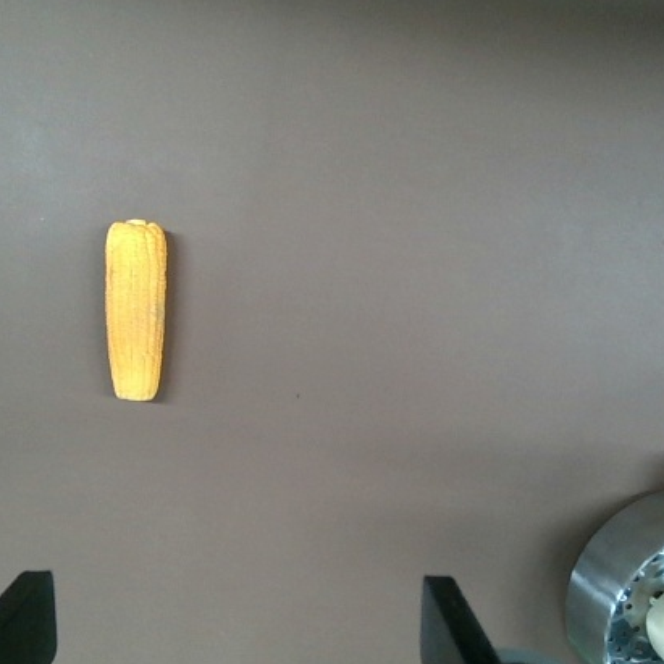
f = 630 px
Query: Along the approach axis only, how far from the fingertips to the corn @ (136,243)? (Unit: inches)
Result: 14.7 in in the pointing direction.
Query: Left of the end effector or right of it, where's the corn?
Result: The answer is left.
